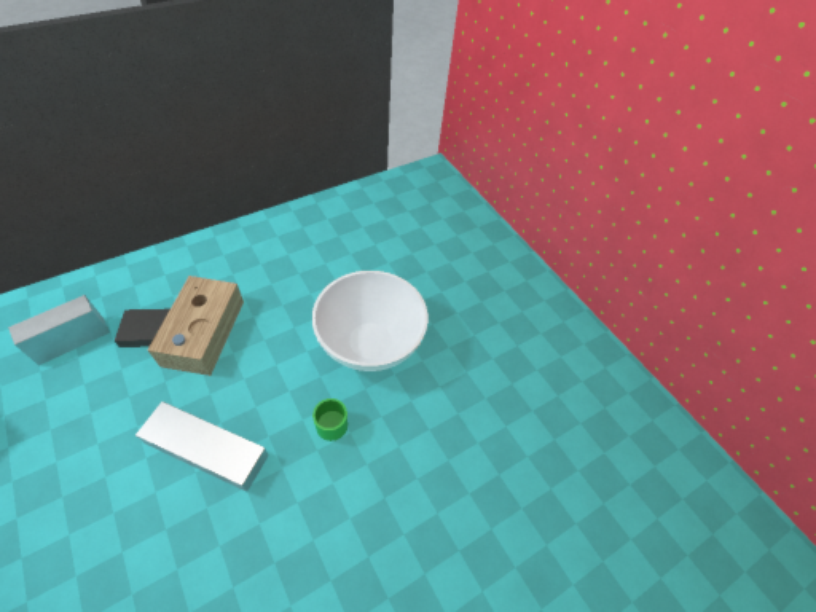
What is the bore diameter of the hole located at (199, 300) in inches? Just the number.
1.0
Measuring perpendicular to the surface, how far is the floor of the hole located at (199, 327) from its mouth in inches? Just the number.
0.3
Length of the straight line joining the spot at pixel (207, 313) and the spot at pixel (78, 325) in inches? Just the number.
7.5
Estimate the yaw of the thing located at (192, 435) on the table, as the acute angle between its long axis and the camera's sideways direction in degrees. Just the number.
22
